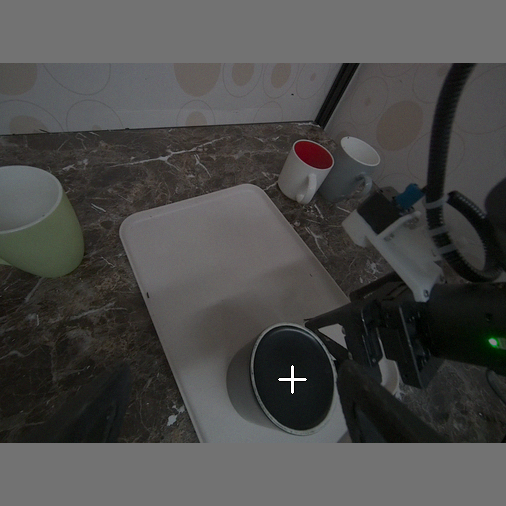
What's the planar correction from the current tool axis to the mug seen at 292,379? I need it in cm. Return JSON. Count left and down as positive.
{"left_cm": -5.1, "down_cm": 8.0}
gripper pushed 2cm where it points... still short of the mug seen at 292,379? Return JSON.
{"result": true}
